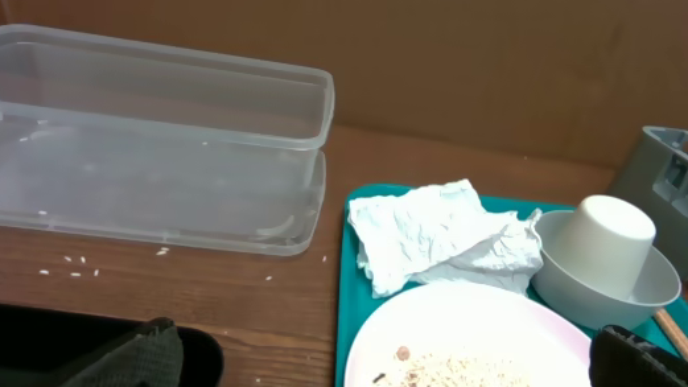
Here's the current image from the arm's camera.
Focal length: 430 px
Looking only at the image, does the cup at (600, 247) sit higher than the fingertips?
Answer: yes
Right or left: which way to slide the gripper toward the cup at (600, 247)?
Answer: right
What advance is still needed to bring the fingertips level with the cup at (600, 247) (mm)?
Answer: 201
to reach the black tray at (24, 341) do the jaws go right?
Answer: no
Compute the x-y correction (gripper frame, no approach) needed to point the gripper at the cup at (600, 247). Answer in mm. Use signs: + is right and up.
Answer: [159, -109]
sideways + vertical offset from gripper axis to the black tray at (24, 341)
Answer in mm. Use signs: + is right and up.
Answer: [-194, -99]
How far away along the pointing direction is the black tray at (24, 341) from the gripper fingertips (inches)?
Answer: 3.8
